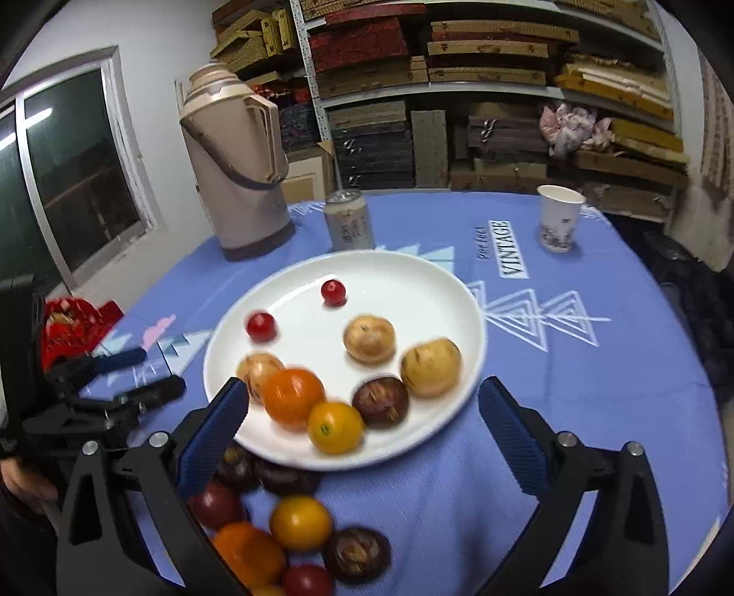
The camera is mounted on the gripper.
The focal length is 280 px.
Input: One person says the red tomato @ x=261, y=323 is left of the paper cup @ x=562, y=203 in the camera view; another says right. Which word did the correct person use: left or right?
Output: Left.
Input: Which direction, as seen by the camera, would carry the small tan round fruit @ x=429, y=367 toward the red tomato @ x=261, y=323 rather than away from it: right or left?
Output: Left.
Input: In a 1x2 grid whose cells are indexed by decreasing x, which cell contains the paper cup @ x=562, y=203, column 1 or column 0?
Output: Column 0.
